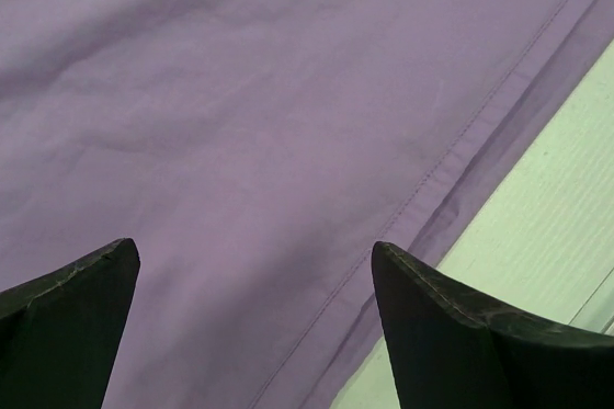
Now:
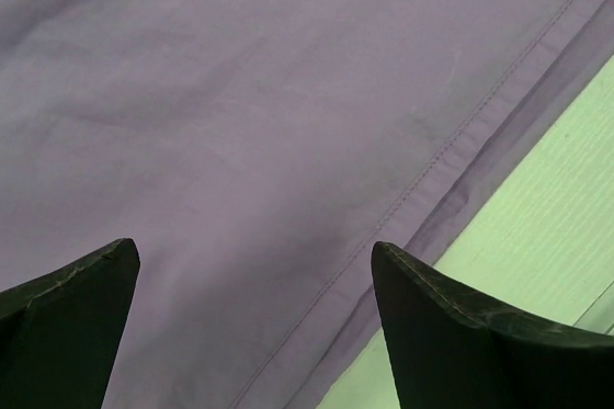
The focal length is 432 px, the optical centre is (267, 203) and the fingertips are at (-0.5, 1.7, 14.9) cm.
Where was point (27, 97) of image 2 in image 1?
[59, 128]
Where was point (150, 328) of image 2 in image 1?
[166, 340]
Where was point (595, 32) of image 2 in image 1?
[562, 61]
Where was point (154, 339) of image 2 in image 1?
[170, 351]
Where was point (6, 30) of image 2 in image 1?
[43, 70]
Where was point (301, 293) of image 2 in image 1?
[308, 303]
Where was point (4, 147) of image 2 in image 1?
[37, 174]
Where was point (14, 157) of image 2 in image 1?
[45, 182]
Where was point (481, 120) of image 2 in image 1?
[466, 140]
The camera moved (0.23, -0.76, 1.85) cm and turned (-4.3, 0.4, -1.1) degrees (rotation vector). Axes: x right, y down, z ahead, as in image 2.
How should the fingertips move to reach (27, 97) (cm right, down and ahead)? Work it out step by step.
In image 1: (59, 128)
Lens distortion: small
Corrected for the turn = (59, 128) rotated by (4.3, -0.4, 1.1) degrees = (54, 90)
Disparity in x = 54 - 27 = 27 px
Pixels from centre = 54 - 267 = -213 px
Depth = (focal length · move right - pixels from centre · move ahead) / disparity = (432 · 0.23 - (-213) · 1.85) / 27 = (99.36 - (-394.05)) / 27 = 493.41 / 27 = 18.3 cm
Right of the camera ≈ -10.3 cm
Down from the camera ≈ -4.6 cm
Offset = (right, down, depth) - fingertips = (-10.3, -4.6, 18.3) - (-0.5, 1.7, 14.9) = (-9.8, -6.3, 3.4) cm
Between the fingers? no
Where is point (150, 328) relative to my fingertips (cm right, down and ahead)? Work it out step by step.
In image 1: (166, 340)
Lens distortion: small
Corrected for the turn = (166, 340) rotated by (4.3, -0.4, 1.1) degrees = (163, 303)
Disparity in y = 303 - 328 = -25 px
Pixels from centre = 303 - 203 = 100 px
Depth = (focal length · move down - pixels from centre · move ahead) / disparity = (432 · (-0.76) - 100 · 1.85) / (-25) = (-328.32 - 185) / (-25) = -513.32 / (-25) = 20.5 cm
Right of the camera = (x - centre x) · depth / focal length = (150 - 267) · 20.5 / 432 = -5.6 cm
Down from the camera = (y - centre y) · depth / focal length = (328 - 203) · 20.5 / 432 = 5.9 cm
Offset = (right, down, depth) - fingertips = (-5.6, 5.9, 20.5) - (-0.5, 1.7, 14.9) = (-5.1, 4.2, 5.6) cm
Between the fingers? no
